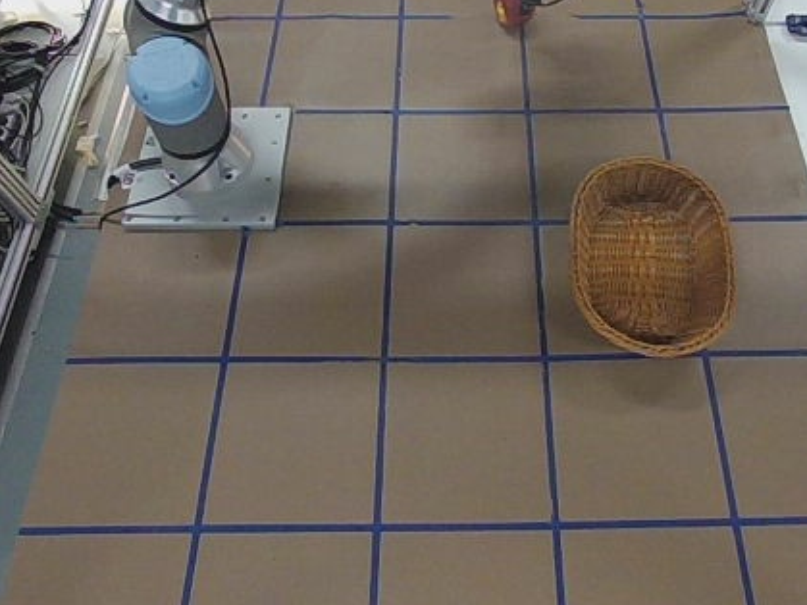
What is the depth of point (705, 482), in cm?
97.3
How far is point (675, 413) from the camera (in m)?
1.02
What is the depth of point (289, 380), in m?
1.05
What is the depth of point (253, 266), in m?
1.14
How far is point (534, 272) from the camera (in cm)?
113.4
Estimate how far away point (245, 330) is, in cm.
108.7
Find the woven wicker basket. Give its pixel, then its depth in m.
(653, 257), 1.124 m
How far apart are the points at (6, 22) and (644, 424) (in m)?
2.42
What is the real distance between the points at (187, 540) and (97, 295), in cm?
41.7
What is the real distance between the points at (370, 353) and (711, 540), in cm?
53.4
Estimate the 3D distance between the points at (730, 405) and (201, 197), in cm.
89.3
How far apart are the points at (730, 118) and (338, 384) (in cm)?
83.6
